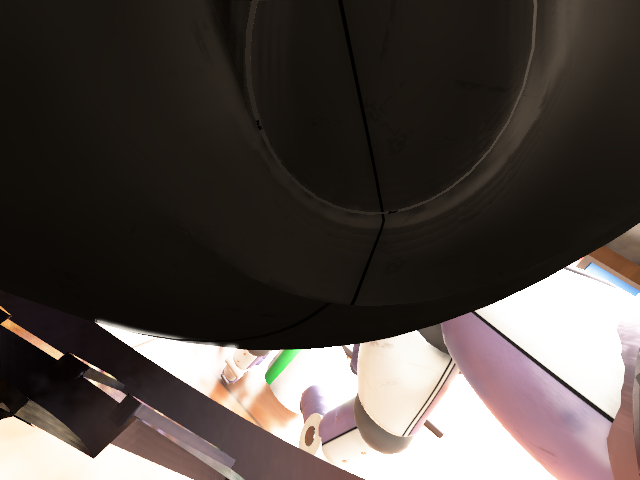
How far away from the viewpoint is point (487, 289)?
2.1cm

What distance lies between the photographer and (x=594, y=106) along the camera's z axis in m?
0.027

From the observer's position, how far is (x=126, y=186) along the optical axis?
0.040 m

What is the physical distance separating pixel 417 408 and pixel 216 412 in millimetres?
76

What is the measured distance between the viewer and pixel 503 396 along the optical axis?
0.049 metres

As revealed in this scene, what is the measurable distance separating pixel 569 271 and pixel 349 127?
6.6cm

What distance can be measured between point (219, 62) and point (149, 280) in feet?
0.176

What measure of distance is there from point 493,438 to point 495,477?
16.7cm

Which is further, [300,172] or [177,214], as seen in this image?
[300,172]

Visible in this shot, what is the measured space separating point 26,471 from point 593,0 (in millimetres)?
234

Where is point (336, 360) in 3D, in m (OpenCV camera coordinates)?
(0.017, 0.125, 0.240)

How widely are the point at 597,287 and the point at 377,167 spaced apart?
54mm

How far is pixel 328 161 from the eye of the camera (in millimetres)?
62

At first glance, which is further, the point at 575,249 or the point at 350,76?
the point at 350,76

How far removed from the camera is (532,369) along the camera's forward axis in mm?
44

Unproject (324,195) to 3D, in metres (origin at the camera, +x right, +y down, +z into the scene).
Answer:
(0.001, -0.013, 0.068)

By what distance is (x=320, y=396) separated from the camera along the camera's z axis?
12.9cm

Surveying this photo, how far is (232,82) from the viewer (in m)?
0.058

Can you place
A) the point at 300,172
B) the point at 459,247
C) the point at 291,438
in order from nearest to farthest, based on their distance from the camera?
1. the point at 459,247
2. the point at 300,172
3. the point at 291,438

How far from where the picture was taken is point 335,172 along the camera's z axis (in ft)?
0.206

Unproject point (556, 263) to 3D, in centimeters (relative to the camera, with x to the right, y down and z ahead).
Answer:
(1.7, 0.2, 1.6)

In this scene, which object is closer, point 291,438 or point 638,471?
point 638,471

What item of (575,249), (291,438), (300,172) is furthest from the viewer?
(291,438)
